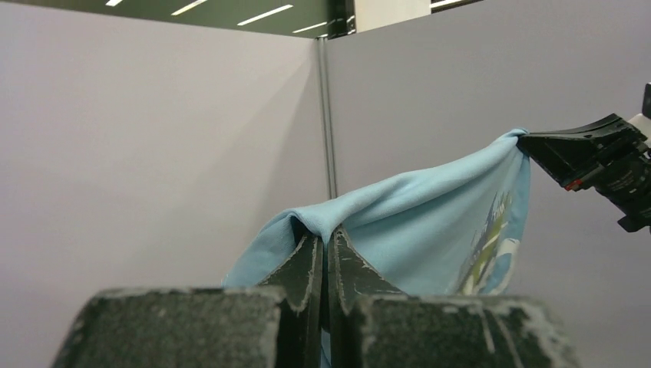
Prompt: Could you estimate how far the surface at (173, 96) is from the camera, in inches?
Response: 30.2 inches

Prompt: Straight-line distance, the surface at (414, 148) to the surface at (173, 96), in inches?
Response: 26.7 inches

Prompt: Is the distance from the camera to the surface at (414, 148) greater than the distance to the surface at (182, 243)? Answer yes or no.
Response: Yes

